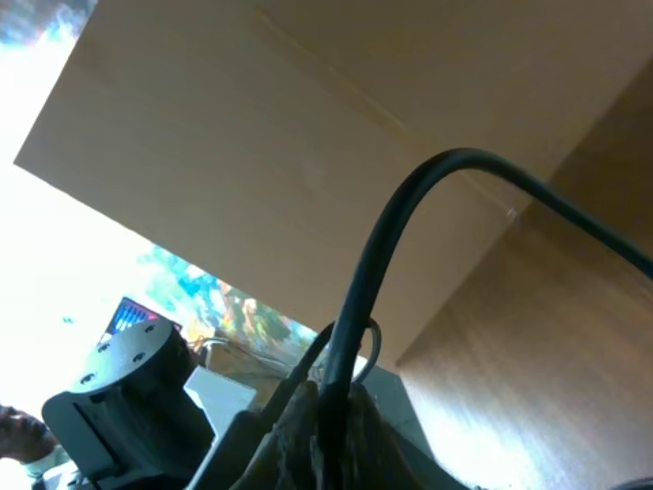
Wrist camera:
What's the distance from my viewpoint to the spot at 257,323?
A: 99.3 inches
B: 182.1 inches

A: 99.3 inches

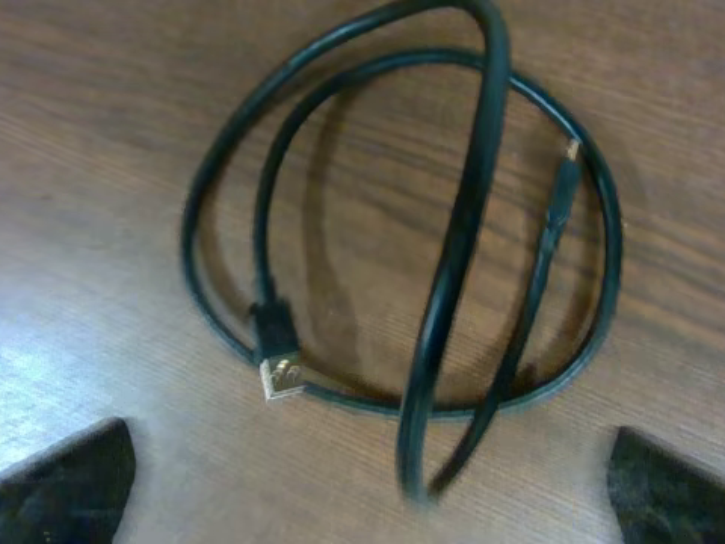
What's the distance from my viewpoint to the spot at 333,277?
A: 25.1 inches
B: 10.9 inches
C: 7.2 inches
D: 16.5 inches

C: 7.2 inches

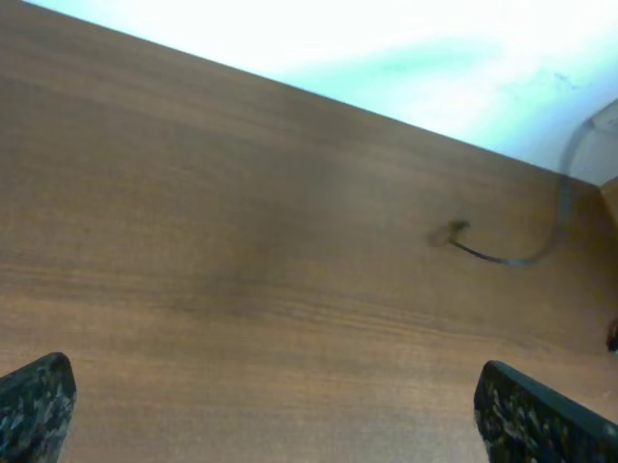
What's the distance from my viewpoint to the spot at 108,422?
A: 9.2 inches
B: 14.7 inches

B: 14.7 inches

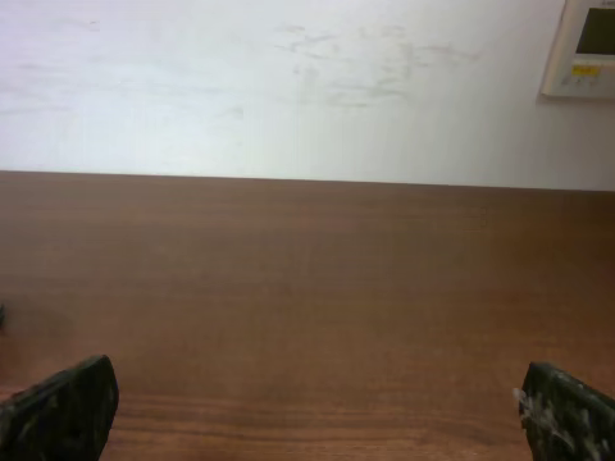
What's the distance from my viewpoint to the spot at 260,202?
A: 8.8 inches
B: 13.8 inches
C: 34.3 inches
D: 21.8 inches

D: 21.8 inches

